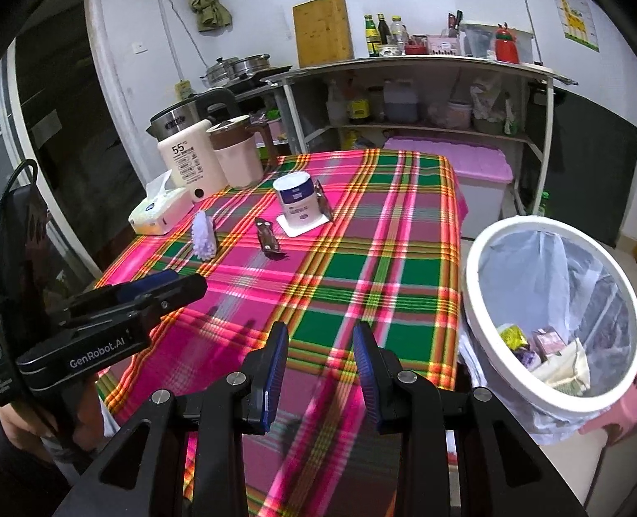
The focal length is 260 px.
more distant: the surface at (x=395, y=268) or the surface at (x=321, y=124): the surface at (x=321, y=124)
the surface at (x=373, y=363) z distance from camera: 3 inches
the surface at (x=361, y=111) distance from viewpoint: 42 inches
the surface at (x=507, y=240) distance from viewpoint: 10 inches
which nearer the surface at (x=174, y=236) vs the surface at (x=451, y=218): the surface at (x=451, y=218)
direct distance the surface at (x=321, y=124)–the surface at (x=174, y=236): 40 inches
Euclidean distance the surface at (x=507, y=240) to the surface at (x=451, y=218): 3 inches
